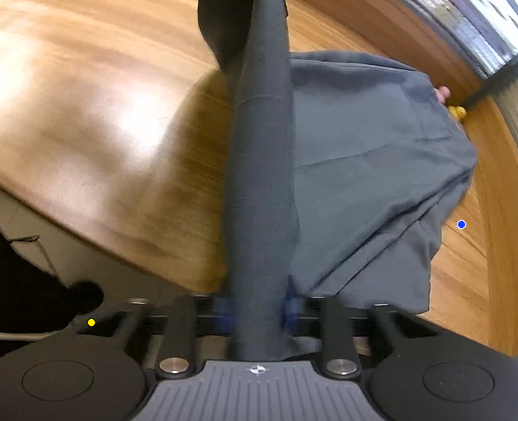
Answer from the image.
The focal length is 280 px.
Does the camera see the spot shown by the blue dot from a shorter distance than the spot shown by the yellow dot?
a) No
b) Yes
a) No
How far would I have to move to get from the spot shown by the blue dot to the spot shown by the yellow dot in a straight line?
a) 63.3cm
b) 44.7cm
b) 44.7cm
